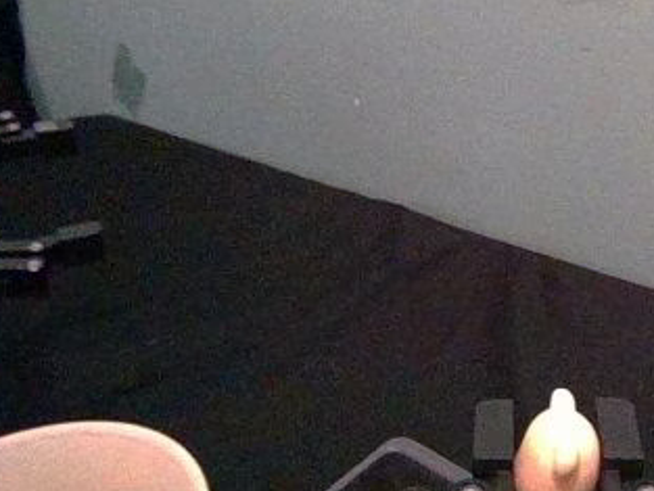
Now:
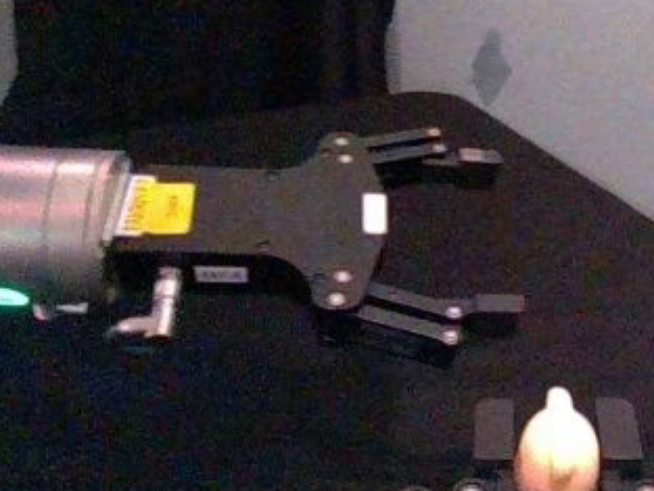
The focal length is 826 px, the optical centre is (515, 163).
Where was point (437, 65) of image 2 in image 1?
[80, 88]
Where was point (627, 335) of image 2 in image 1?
[269, 265]
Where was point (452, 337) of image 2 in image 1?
[35, 265]
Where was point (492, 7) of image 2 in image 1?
[112, 23]
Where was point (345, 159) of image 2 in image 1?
out of view
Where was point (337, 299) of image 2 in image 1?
out of view
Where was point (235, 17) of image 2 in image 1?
out of view
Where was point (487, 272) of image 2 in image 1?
[140, 251]
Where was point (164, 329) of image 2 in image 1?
out of view
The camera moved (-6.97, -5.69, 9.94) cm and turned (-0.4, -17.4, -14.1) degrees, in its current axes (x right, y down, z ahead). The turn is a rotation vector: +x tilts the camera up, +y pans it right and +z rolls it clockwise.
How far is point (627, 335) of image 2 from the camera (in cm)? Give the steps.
Same point in image 1: (269, 265)
Lens distortion: small
Corrected for the turn = (269, 265) rotated by (0.4, 17.4, 14.1) degrees = (509, 225)
Disparity in x = 509 - 627 = -118 px
Pixels from centre = 509 - 515 = -6 px
Depth = (focal length * move right - pixels from centre * move ahead) / disparity = (826 * (-6.97) - (-6) * 9.94) / (-118) = (-5757.22 - (-59.64)) / (-118) = -5697.58 / (-118) = 48.3 cm
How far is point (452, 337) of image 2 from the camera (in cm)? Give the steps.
Same point in image 1: (35, 265)
Lens distortion: small
Corrected for the turn = (35, 265) rotated by (0.4, 17.4, 14.1) degrees = (318, 170)
Disparity in y = 170 - 337 = -167 px
Pixels from centre = 170 - 163 = 7 px
Depth = (focal length * move down - pixels from centre * move ahead) / disparity = (826 * (-5.69) - 7 * 9.94) / (-167) = (-4699.94 - 69.58) / (-167) = -4769.52 / (-167) = 28.6 cm
